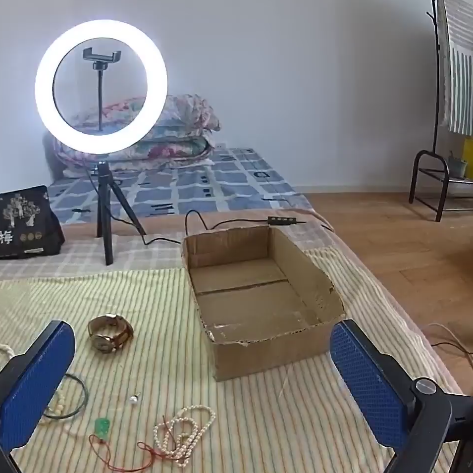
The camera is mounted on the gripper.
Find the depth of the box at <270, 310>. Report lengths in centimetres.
roughly 41.8 cm

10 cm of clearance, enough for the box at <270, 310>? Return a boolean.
false

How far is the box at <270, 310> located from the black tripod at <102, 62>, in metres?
roughly 0.496 m

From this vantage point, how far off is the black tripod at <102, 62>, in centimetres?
roughly 45.8 cm

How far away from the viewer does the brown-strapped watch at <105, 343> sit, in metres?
roughly 0.360 m

